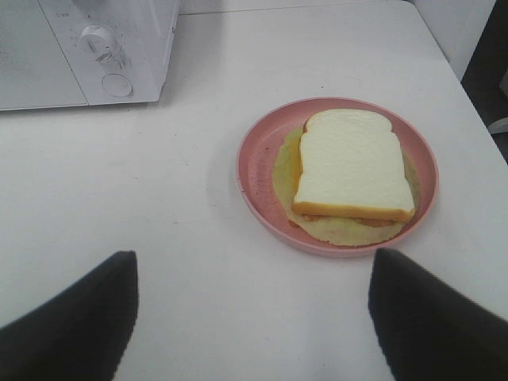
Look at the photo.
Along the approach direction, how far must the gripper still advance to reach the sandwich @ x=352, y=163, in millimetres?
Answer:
about 263 mm
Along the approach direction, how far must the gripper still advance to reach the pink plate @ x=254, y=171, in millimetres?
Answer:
about 312 mm
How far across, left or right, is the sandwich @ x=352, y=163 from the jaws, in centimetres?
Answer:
right: 10 cm
